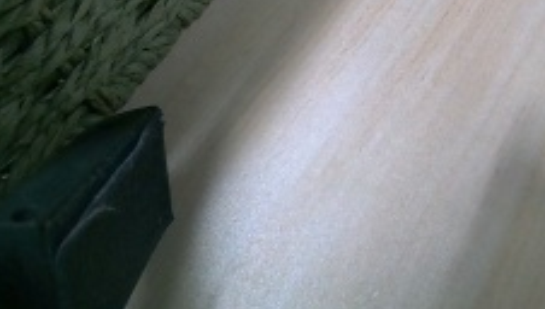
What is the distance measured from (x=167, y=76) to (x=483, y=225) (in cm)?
7.3

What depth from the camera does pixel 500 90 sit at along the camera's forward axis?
108mm

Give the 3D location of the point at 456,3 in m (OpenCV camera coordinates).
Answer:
(0.044, -0.036, 0.118)

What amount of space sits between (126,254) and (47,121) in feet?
0.10

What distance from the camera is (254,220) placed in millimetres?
102

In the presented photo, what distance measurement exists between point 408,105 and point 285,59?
0.03m

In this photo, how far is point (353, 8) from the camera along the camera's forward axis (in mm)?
120

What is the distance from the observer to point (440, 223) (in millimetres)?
98

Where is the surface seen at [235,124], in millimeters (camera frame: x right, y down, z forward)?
(-7, -6, 110)

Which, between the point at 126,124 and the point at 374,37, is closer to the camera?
the point at 126,124

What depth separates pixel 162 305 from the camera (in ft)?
0.32

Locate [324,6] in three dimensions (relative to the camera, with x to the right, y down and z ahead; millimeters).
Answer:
(12, -35, 121)

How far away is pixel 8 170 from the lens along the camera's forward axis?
0.09 meters

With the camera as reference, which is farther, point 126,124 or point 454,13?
point 454,13

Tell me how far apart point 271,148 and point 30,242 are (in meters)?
0.05

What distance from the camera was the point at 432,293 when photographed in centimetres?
9.4

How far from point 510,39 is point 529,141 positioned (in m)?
0.03

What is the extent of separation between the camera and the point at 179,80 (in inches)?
4.56

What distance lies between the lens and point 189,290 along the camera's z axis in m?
0.10
